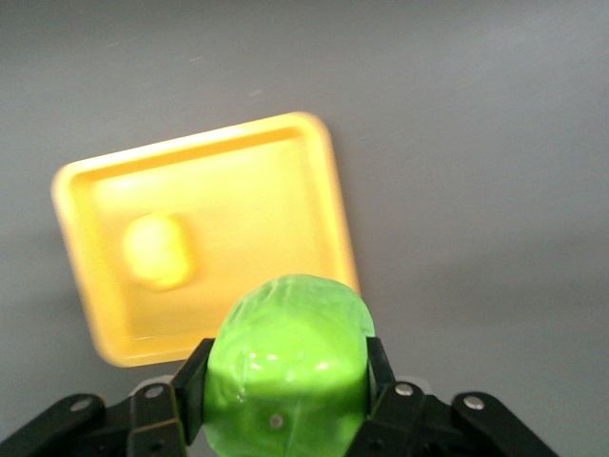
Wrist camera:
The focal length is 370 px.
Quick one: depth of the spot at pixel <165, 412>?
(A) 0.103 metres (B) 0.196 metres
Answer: (A)
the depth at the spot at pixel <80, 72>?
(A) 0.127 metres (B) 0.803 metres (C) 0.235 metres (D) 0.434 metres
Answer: (D)
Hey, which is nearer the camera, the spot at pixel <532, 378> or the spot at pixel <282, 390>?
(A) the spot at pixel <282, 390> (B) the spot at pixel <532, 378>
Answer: (A)
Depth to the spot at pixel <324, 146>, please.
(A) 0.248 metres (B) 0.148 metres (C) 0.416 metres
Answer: (C)
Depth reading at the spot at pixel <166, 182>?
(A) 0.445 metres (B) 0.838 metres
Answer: (A)
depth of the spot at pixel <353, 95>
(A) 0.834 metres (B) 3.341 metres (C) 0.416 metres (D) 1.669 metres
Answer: (C)
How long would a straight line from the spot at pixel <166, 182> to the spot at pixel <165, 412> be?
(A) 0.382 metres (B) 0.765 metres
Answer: (A)
